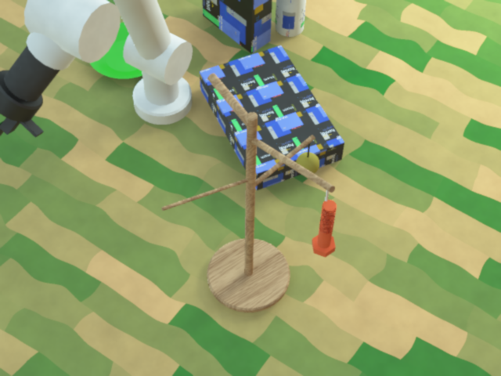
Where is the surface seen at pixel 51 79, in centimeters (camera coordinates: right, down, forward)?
(-30.2, -16.5, 134.6)

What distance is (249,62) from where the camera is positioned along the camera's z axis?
1895mm

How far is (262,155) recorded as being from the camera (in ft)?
5.74

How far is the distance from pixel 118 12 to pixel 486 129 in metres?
0.90

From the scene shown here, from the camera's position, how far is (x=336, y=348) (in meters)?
1.57

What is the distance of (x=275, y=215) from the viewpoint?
5.697ft

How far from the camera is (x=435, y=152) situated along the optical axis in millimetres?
1833

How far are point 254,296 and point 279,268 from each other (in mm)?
76

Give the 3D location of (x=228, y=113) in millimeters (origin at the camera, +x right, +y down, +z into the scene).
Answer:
(-46, -153, 1811)

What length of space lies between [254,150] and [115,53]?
2.469ft

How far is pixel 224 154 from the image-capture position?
1822mm

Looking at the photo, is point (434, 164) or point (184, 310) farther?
point (434, 164)

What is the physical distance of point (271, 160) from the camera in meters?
1.74

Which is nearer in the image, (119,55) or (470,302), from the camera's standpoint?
(470,302)

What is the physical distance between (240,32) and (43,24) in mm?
757

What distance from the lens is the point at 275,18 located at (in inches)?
78.89

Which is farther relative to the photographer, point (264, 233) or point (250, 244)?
point (264, 233)
